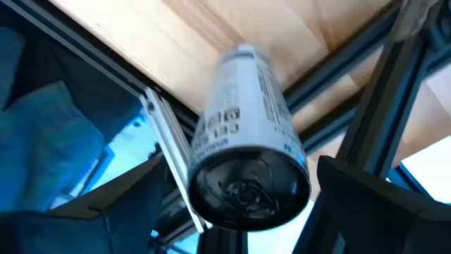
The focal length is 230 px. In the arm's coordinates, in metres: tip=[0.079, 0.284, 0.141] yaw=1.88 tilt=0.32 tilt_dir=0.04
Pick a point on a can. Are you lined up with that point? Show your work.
Can: at (249, 183)
Going straight down, the gripper lands at: (246, 166)
Gap right in the image ≈ 0.002 m
Gap up in the image ≈ -0.003 m
Image right, in the arm's axes = (cos(yaw), sin(yaw)) = (cos(1.88), sin(1.88)) = (-0.304, 0.953)
Image up, in the arm's axes = (-sin(yaw), cos(yaw)) = (-0.953, -0.304)
Move = gap right * image right + gap up * image up = 0.002 * (-0.304, 0.953) + (-0.003) * (-0.953, -0.304) = (0.002, 0.003) m
Target = tip + move = (0.079, 0.284) + (0.002, 0.003) = (0.081, 0.287) m
Length of the move = sqrt(0.002^2 + 0.003^2) = 0.004 m
Lined up (within 0.02 m)? 0.004 < 0.02, so yes
